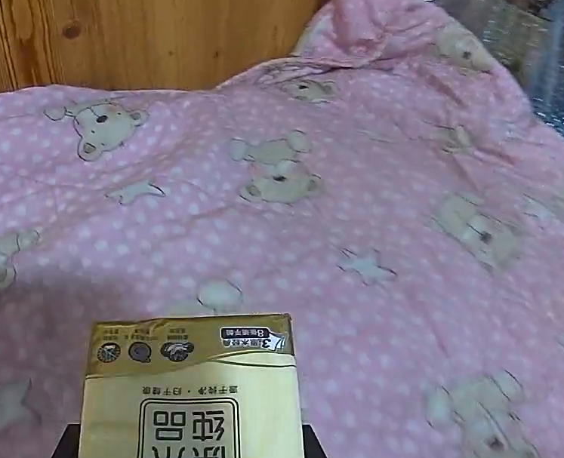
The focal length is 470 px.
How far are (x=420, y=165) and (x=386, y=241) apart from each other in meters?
0.085

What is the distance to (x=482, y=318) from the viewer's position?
22.0 centimetres

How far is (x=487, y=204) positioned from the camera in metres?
0.289

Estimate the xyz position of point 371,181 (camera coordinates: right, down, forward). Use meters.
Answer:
(0.056, -0.030, 0.284)

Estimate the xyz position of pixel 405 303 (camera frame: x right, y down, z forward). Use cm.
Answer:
(6.1, 3.4, 22.0)

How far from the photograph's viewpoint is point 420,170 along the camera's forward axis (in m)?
0.302

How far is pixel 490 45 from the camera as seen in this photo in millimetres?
381

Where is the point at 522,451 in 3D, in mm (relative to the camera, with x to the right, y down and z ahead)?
(113, 90, 170)

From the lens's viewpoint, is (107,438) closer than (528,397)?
Yes

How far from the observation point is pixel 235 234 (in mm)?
236

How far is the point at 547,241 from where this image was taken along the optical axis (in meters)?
0.276

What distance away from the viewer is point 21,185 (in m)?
0.229

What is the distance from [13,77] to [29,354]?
0.199 meters

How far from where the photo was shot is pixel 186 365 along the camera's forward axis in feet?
0.343

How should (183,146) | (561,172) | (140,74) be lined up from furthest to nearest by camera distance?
(561,172) > (140,74) > (183,146)

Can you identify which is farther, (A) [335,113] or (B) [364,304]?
(A) [335,113]

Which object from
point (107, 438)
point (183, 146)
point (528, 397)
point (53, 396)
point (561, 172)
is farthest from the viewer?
point (561, 172)

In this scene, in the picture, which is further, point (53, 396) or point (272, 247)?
point (272, 247)

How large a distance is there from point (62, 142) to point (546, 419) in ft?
0.978

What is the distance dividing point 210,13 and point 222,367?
0.958 ft

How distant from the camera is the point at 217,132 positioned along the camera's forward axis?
294mm

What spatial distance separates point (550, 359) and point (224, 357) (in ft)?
0.618

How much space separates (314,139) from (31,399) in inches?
9.20
